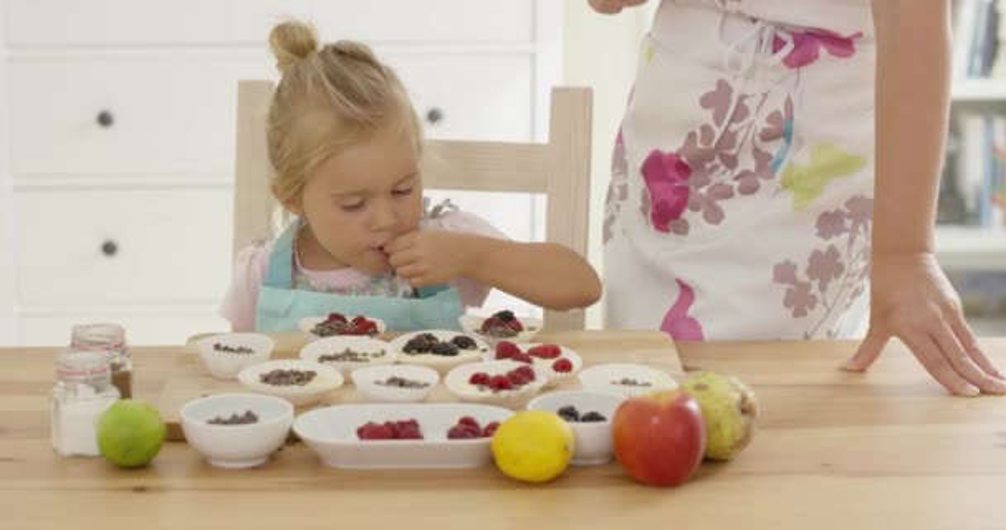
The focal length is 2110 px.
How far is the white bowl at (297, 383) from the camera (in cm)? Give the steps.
Edges: (247, 367), (332, 392)
True span ~ 8.5 cm
Span in the image = sqrt((332 - 247)**2 + (392 - 367)**2) = 89 px
Depth = focal length * true span / span in the image = 2110 * 8.5 / 89 = 201.5 cm
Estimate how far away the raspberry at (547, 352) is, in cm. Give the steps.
Edges: (526, 351), (562, 351)
True span ~ 3.6 cm
Span in the image = 562 - 526 = 36 px
Depth = focal length * true span / span in the image = 2110 * 3.6 / 36 = 211.0 cm
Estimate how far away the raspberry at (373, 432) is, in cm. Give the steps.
Edges: (356, 433), (395, 433)
True span ~ 3.4 cm
Span in the image = 395 - 356 = 39 px
Depth = focal length * true span / span in the image = 2110 * 3.4 / 39 = 183.9 cm
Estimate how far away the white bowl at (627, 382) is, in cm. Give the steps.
Edges: (578, 379), (676, 379)
True span ~ 9.5 cm
Span in the image = 676 - 578 = 98 px
Depth = focal length * true span / span in the image = 2110 * 9.5 / 98 = 204.5 cm
